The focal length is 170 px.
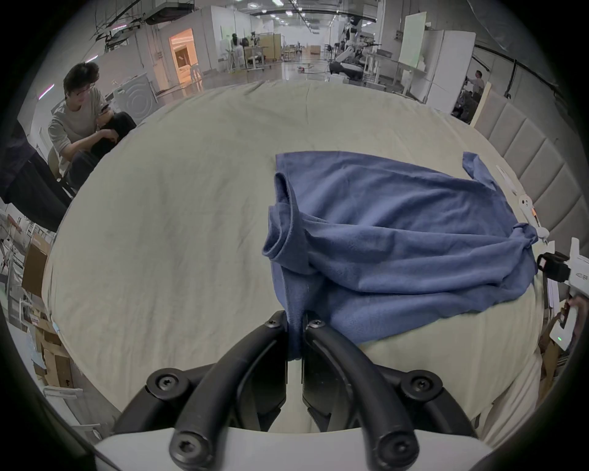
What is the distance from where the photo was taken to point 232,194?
0.225 m

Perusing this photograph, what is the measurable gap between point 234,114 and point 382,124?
38.7cm

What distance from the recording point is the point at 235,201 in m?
0.219

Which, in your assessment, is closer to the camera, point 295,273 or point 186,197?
point 295,273

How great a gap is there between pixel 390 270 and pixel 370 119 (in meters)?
0.409

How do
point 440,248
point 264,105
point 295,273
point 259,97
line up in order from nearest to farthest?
point 295,273, point 440,248, point 264,105, point 259,97

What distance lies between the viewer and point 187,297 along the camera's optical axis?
0.158m

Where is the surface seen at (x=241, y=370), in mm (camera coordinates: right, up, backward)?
(-21, -52, -53)

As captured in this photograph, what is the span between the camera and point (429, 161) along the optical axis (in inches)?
11.02

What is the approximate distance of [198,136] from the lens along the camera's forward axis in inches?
12.80

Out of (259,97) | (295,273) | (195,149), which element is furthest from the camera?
(259,97)

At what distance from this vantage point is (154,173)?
266mm

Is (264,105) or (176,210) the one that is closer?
(176,210)

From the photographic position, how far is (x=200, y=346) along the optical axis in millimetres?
134

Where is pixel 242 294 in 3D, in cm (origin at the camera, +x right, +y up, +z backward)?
(-5.2, -5.7, -16.2)

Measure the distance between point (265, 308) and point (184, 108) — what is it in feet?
2.586

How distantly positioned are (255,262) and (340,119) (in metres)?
0.380

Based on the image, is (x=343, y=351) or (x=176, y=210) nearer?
(x=343, y=351)

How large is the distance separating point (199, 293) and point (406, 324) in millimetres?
214

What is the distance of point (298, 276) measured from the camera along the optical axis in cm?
12.4

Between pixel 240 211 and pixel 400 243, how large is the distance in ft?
0.624

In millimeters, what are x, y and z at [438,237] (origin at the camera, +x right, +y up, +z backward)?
(172, -1, -164)

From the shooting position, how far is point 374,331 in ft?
0.436
